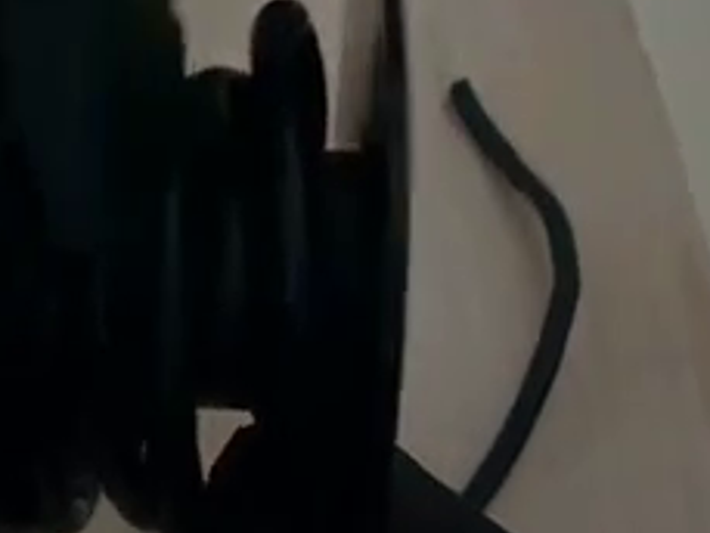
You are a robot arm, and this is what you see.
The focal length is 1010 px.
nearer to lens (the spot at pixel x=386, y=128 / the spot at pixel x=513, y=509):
the spot at pixel x=386, y=128
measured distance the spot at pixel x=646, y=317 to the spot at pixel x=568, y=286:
0.6 in
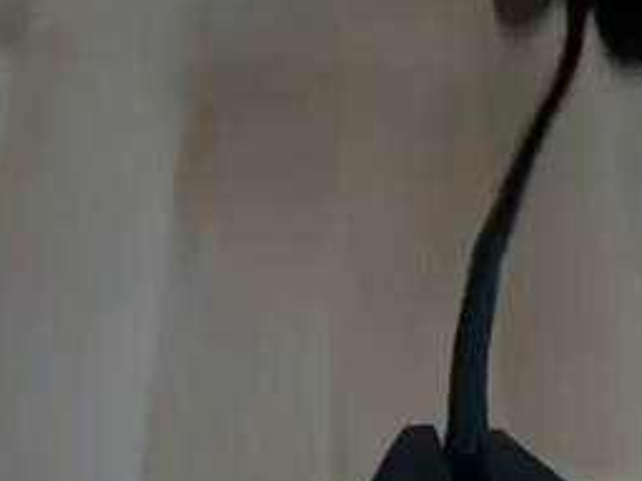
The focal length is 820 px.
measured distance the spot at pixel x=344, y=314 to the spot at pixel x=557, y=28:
4.6 in
